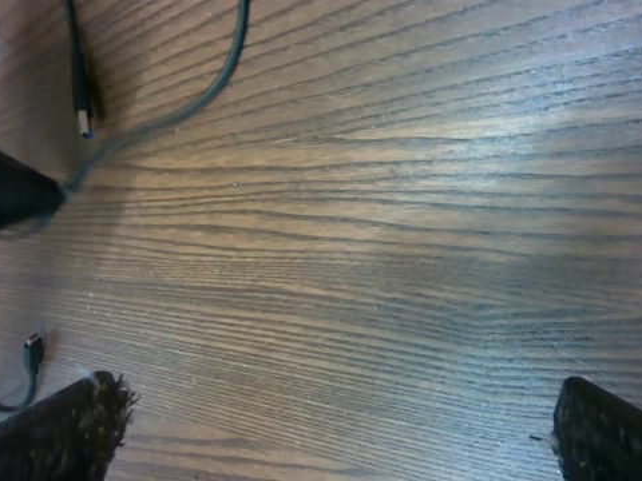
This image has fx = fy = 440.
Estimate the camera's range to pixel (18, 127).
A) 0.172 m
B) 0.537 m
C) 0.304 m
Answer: C
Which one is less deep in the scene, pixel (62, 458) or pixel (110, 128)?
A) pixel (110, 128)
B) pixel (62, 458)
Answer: B
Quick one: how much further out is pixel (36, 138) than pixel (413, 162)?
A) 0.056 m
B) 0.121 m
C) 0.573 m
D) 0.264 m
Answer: B
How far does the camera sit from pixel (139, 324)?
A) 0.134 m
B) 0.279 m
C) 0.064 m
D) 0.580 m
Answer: B
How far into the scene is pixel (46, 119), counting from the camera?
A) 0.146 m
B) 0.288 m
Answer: B
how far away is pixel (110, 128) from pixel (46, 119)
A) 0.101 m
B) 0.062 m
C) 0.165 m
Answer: B
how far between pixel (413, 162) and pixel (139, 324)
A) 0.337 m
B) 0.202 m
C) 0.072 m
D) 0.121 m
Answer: B
